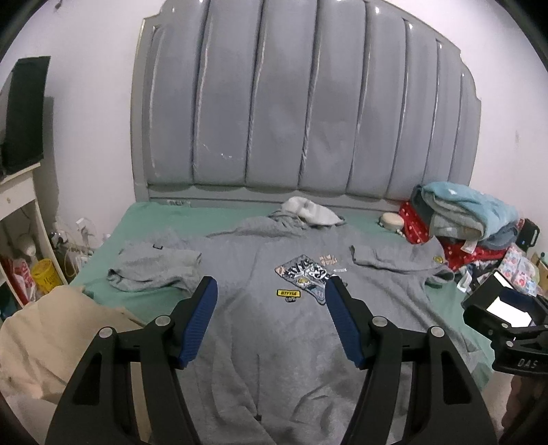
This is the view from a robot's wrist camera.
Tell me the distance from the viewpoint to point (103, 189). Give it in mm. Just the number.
651
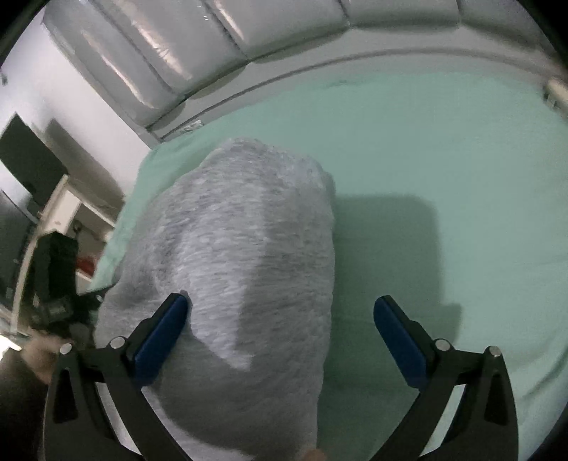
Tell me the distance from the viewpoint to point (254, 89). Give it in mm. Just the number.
315
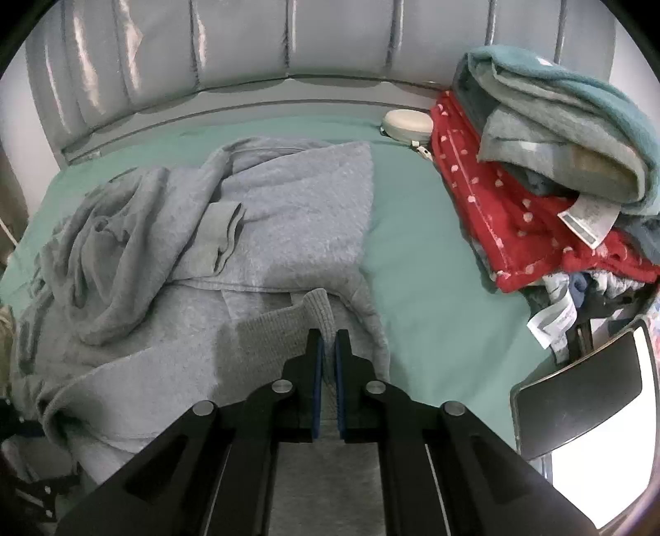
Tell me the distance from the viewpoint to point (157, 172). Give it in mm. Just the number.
255
